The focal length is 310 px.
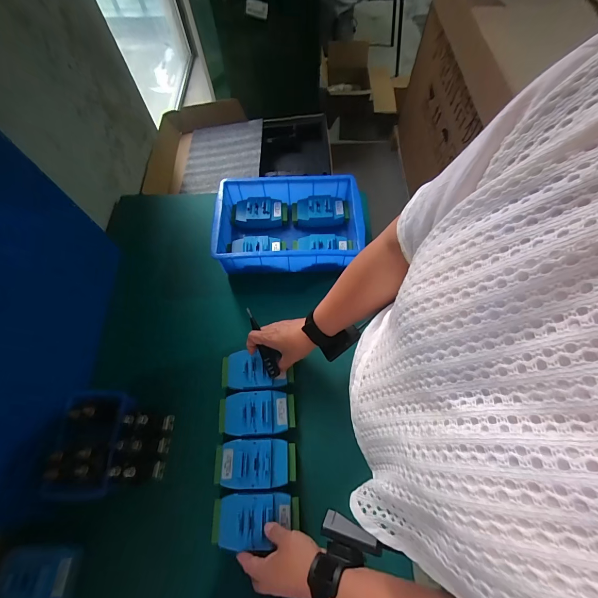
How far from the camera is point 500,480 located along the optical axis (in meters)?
0.172

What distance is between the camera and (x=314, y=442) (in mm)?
553

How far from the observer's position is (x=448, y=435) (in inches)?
8.05

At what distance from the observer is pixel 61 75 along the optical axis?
639 mm

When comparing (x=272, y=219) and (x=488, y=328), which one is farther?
(x=272, y=219)

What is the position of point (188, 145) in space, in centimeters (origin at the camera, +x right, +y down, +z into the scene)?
(-38.7, -54.0, 106.0)

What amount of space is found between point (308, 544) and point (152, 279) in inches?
20.87

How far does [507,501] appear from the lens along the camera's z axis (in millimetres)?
168

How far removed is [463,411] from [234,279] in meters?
0.527

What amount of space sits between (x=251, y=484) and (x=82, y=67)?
38.42 inches

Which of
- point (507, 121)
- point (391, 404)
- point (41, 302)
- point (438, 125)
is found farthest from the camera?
point (438, 125)

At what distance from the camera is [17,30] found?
21.33 inches

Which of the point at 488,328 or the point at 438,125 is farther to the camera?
the point at 438,125

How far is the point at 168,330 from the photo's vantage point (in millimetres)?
615

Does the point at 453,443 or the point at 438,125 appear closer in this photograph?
the point at 453,443

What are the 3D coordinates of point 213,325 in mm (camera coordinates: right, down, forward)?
(-176, 52, 630)

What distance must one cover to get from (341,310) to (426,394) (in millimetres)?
208

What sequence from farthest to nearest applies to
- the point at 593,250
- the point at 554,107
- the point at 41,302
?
the point at 41,302 > the point at 554,107 > the point at 593,250

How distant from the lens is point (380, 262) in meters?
0.379

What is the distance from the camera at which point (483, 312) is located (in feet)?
0.628

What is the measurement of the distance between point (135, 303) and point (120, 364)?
122mm

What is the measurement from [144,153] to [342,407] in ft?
3.092

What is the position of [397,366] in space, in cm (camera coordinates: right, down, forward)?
(8.5, 5.7, 26.7)
